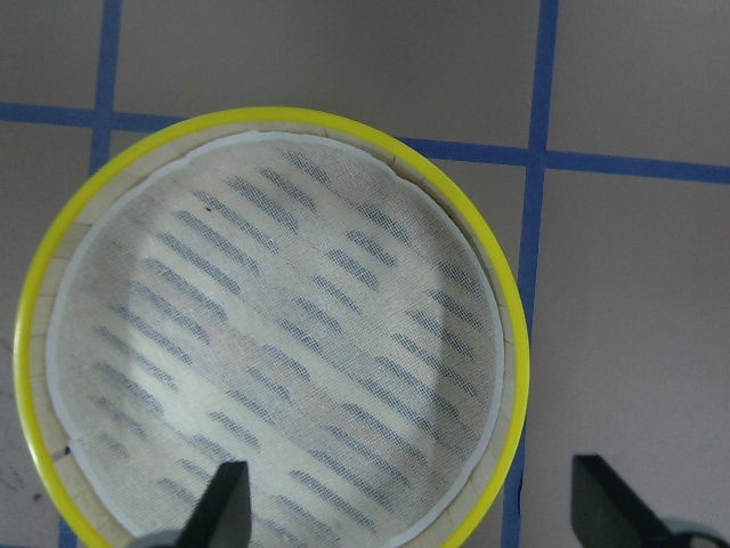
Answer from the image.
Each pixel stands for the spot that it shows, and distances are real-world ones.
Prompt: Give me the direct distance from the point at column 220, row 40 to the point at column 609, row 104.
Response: 0.213 metres

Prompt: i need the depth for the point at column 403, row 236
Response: 0.257 metres

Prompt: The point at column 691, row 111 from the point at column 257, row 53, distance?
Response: 0.238 metres

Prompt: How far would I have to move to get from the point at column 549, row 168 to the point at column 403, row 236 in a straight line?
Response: 0.094 metres

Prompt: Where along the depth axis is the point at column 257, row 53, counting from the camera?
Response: 0.284 metres

